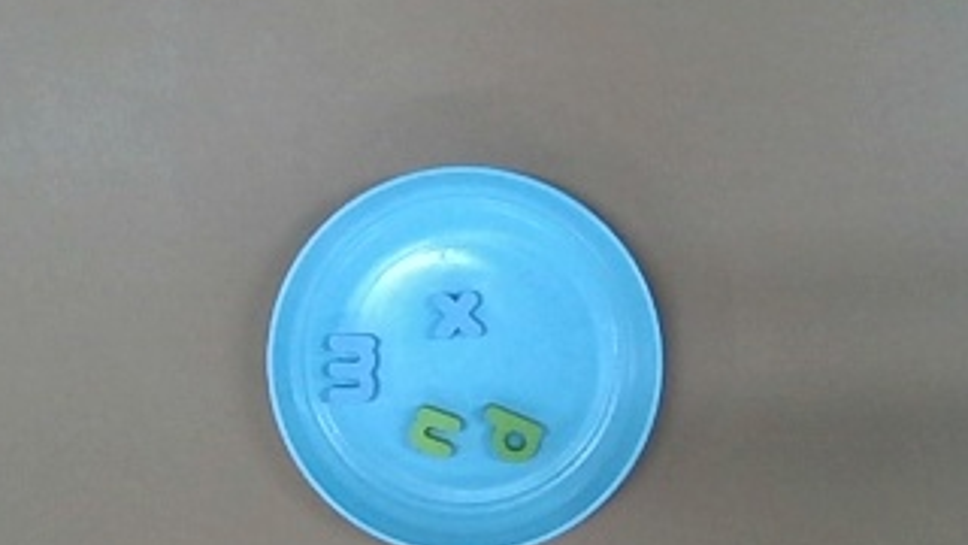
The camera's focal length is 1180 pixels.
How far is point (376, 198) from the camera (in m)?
0.592
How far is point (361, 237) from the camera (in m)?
0.606
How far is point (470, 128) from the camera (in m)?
0.610
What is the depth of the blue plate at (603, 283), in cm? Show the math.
True span ≈ 20.2 cm
Edges: (267, 363), (663, 363)
Apparent span = 663 − 267 = 396 px
Depth = focal length × true span / apparent span = 1180 × 20.2 / 396 = 60.2 cm
